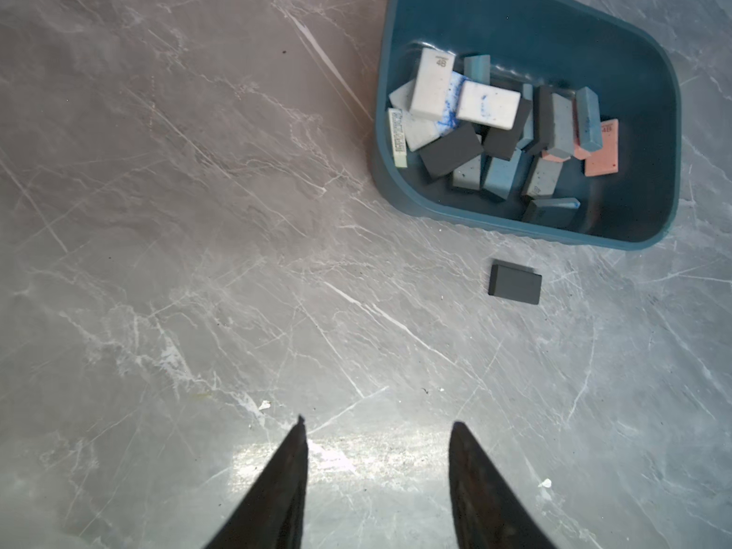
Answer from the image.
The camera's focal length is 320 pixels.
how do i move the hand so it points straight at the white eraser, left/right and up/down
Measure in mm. 38 right and 92 up
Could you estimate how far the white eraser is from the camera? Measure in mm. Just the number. 233
